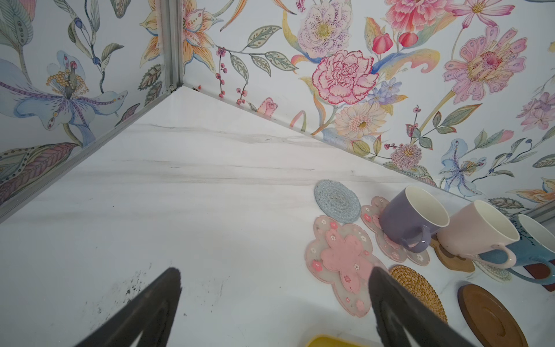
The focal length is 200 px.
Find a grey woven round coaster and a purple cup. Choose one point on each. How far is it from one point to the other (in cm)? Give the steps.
Grey woven round coaster: at (338, 201), depth ≈ 42.3 cm
Purple cup: at (413, 217), depth ≈ 35.1 cm
Gap across the image ≈ 11.3 cm
Depth gap = 42.3 - 35.1 = 7.2 cm
Total distance = sqrt(gap across the image^2 + depth gap^2) = sqrt(11.3^2 + 7.2^2) = 13.4 cm
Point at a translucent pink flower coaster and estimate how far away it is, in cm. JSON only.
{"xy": [342, 262], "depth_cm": 33.5}
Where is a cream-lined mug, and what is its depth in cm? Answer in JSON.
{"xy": [478, 232], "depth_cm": 36.4}
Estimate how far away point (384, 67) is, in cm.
48.1
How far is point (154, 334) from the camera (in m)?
0.079
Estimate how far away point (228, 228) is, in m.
0.314
